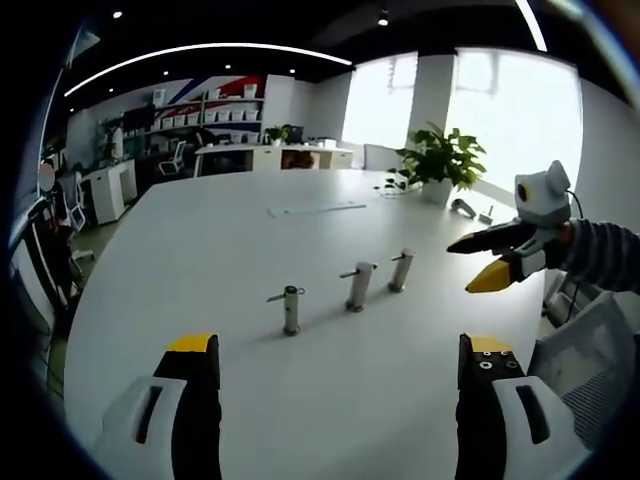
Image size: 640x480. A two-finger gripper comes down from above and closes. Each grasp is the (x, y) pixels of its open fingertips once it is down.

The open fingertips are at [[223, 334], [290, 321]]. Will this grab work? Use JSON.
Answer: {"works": false, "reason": "finger_hits_object"}

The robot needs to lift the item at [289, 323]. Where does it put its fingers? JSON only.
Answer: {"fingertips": [[277, 305], [304, 318]]}

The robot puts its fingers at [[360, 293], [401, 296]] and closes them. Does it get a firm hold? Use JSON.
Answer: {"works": false, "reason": "finger_hits_object"}

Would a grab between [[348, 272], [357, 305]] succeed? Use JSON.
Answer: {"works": true}

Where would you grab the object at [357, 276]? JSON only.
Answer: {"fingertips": [[342, 272], [366, 305]]}

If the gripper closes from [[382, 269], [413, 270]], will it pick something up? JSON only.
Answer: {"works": true}

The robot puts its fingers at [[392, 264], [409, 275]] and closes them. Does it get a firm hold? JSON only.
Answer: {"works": true}

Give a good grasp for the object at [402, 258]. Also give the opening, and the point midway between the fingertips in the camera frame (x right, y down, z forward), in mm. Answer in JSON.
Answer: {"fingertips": [[390, 263], [409, 277]], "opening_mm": 38, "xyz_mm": [94, 38, 296]}

